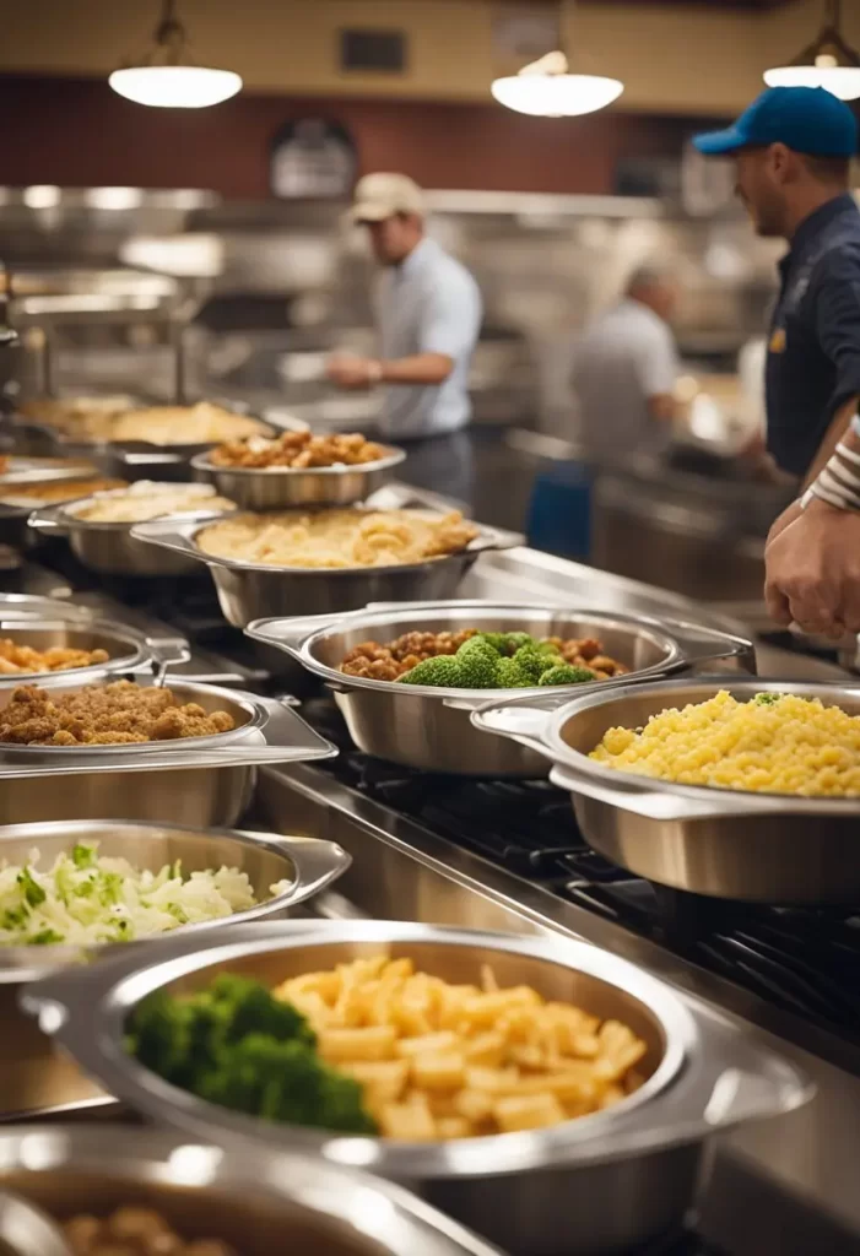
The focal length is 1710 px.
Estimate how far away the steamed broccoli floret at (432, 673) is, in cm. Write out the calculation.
Endpoints: (399, 677), (459, 674)
Actual size ≈ 7.6 cm
Apparent size = √((459 - 399)² + (677 - 674)²) = 60 px
Depth = focal length × actual size / apparent size = 1710 × 7.6 / 60 = 216.6 cm
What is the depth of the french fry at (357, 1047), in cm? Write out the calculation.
Endpoints: (319, 1048), (395, 1043)
Actual size ≈ 5.9 cm
Apparent size = √((395 - 319)² + (1048 - 1043)²) = 76 px
Depth = focal length × actual size / apparent size = 1710 × 5.9 / 76 = 132.8 cm
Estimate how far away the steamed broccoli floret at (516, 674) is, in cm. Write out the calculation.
Endpoints: (497, 674), (533, 674)
Actual size ≈ 4.6 cm
Apparent size = 533 - 497 = 36 px
Depth = focal length × actual size / apparent size = 1710 × 4.6 / 36 = 218.5 cm
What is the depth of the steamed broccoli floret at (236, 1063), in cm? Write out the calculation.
Endpoints: (131, 1013), (376, 1131)
Actual size ≈ 19.9 cm
Apparent size = √((376 - 131)² + (1131 - 1013)²) = 272 px
Depth = focal length × actual size / apparent size = 1710 × 19.9 / 272 = 125.1 cm
